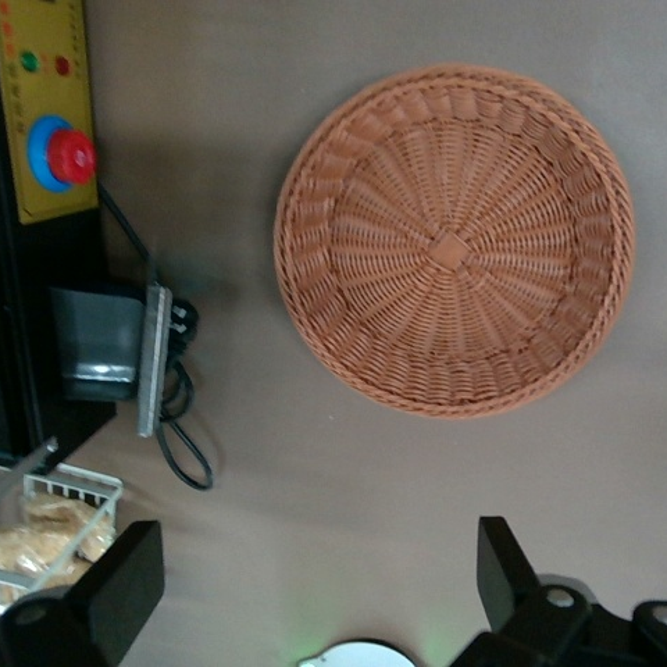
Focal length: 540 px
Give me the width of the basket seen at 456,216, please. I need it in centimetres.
29
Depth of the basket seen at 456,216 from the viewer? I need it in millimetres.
470
